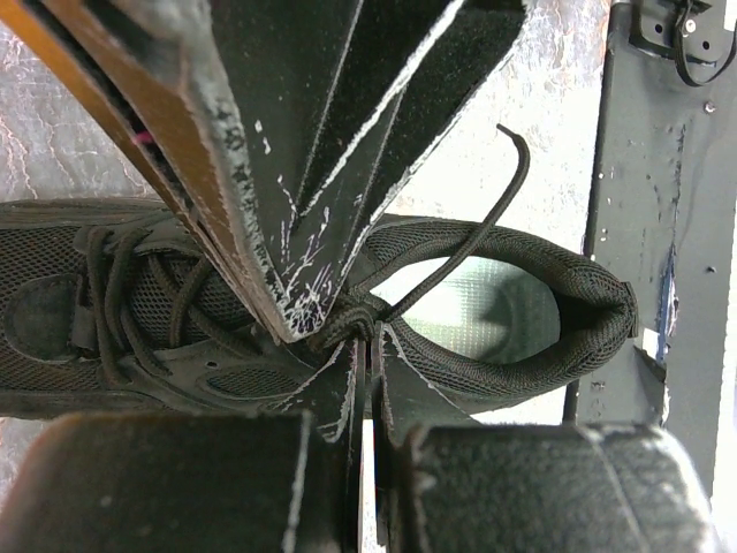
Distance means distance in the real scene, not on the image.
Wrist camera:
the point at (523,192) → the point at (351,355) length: 199 mm
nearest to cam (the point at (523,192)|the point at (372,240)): The point at (372,240)
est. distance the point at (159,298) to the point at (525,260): 124 mm
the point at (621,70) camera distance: 295 mm
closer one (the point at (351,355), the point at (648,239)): The point at (351,355)
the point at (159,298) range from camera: 138 mm
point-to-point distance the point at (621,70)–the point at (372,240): 251 mm
